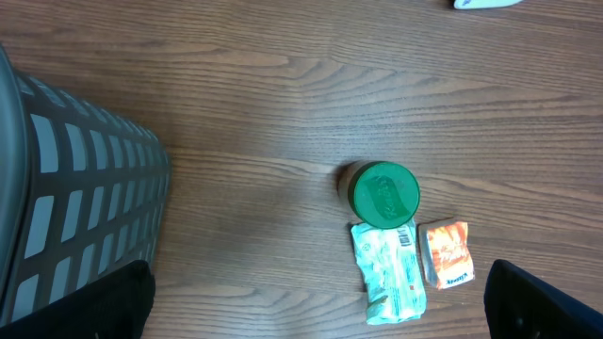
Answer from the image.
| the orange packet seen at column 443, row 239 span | 0.077 m |
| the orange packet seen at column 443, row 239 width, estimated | 0.053 m |
